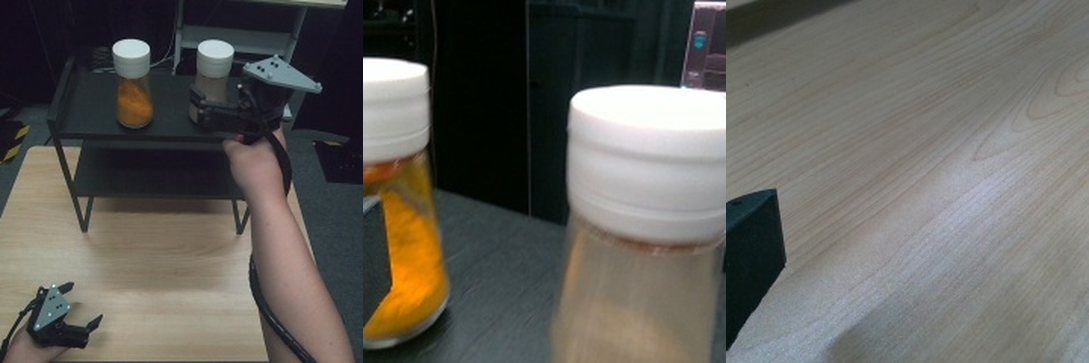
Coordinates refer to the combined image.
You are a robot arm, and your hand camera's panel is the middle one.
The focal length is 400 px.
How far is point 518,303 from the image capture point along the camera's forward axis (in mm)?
235

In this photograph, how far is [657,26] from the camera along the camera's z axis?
6.268ft

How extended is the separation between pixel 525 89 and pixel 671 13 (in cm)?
103.9

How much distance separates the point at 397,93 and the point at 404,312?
0.106 m

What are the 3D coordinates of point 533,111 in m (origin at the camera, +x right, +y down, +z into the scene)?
(-0.045, -0.283, 1.623)

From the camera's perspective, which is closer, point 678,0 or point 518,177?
point 518,177

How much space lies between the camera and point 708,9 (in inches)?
62.40

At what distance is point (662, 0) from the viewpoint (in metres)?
1.871

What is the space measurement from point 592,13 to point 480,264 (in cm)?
142.1

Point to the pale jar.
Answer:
(649, 266)

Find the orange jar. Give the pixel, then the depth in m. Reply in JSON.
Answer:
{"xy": [413, 254], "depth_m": 0.189}

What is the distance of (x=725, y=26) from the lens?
1.571 m

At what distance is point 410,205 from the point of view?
7.20 inches

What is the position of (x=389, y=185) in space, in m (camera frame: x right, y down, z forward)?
(-0.067, 0.002, 0.174)

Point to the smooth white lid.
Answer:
(662,159)

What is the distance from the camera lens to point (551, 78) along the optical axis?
60.89 inches

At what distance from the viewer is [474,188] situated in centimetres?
147.5

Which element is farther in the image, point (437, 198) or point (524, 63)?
point (524, 63)

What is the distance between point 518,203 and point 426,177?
3.956ft

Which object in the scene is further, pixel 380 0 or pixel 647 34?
pixel 647 34
